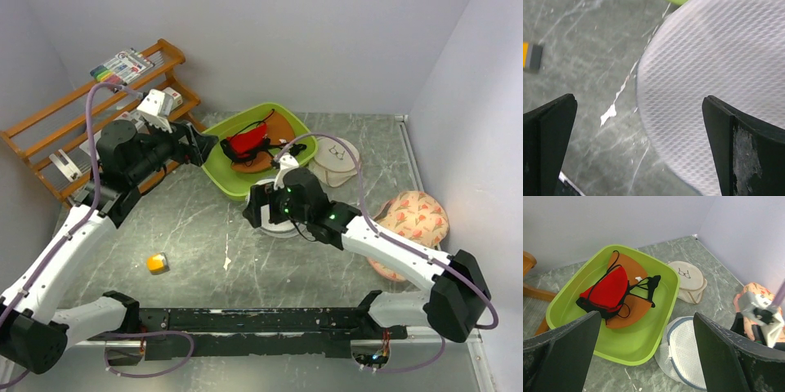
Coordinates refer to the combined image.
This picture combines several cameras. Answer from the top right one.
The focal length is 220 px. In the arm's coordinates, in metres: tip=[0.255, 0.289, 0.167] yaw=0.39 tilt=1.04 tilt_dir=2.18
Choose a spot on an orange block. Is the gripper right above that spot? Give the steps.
Orange block: at (526, 55)
Going straight down, the gripper lands at: (653, 100)
Error right in the picture ≈ -0.261 m
Error up in the picture ≈ 0.079 m
Picture right, in the arm's axes = (cos(yaw), sin(yaw)) = (cos(0.39), sin(0.39)) = (0.925, 0.380)
Picture up, in the arm's axes = (-sin(yaw), cos(yaw)) = (-0.380, 0.925)
Move = error right · picture right + error up · picture up = -0.261 · (0.925, 0.380) + 0.079 · (-0.380, 0.925) = (-0.271, -0.026) m
New position = tip + move = (0.255, 0.289) + (-0.271, -0.026) = (-0.016, 0.263) m
Distance to move = √((-0.271)² + (-0.026)²) = 0.272 m
Lined up (within 0.02 m)? 0.272 ≥ 0.02, so no
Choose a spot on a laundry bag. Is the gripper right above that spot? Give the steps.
Laundry bag: at (753, 79)
Going straight down, the gripper lands at: (653, 100)
Error right in the picture ≈ 0.074 m
Error up in the picture ≈ 0.015 m
Picture right, in the arm's axes = (cos(yaw), sin(yaw)) = (cos(0.39), sin(0.39)) = (0.925, 0.380)
Picture up, in the arm's axes = (-sin(yaw), cos(yaw)) = (-0.380, 0.925)
Move = error right · picture right + error up · picture up = 0.074 · (0.925, 0.380) + 0.015 · (-0.380, 0.925) = (0.063, 0.042) m
New position = tip + move = (0.255, 0.289) + (0.063, 0.042) = (0.318, 0.331) m
Distance to move = √(0.063² + 0.042²) = 0.076 m
Lined up (within 0.02 m)? 0.076 ≥ 0.02, so no
